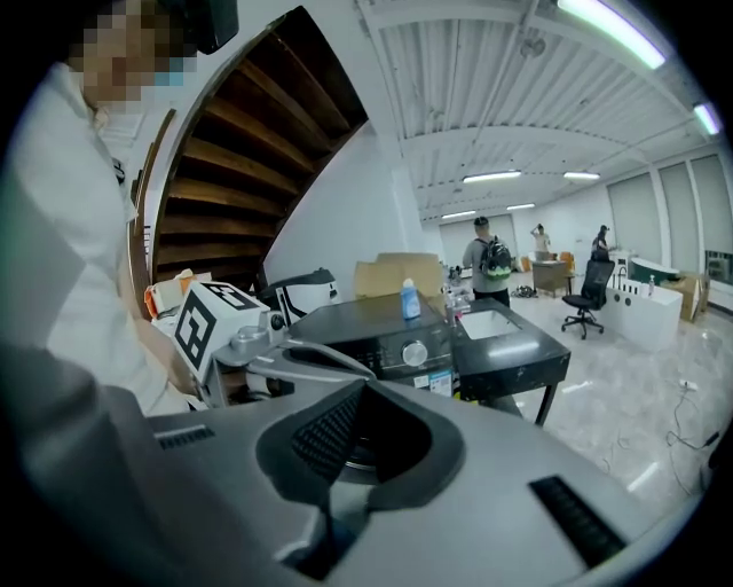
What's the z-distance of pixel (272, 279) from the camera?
Approx. 180 centimeters
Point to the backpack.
(493, 258)
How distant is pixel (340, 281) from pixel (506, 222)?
Approx. 576 centimeters
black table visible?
Yes
